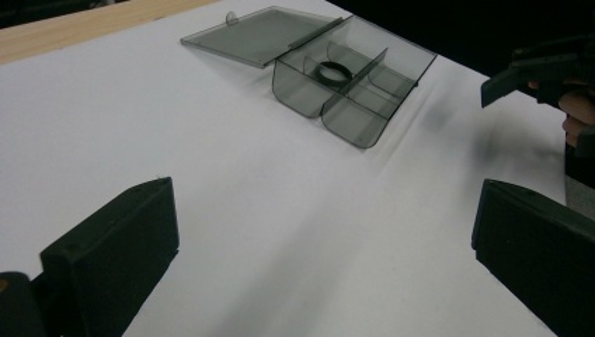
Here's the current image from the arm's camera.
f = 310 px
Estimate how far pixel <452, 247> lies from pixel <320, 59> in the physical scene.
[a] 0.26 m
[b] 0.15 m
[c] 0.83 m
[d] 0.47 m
a
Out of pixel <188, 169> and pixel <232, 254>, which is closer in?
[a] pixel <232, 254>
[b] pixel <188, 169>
a
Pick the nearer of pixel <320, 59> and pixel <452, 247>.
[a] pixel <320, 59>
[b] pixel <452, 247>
b
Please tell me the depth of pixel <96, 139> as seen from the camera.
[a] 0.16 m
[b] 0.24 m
b
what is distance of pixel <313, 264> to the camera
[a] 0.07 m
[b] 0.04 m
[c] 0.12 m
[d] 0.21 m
d
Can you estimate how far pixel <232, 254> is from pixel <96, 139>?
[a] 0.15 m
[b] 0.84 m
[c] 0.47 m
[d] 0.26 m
a
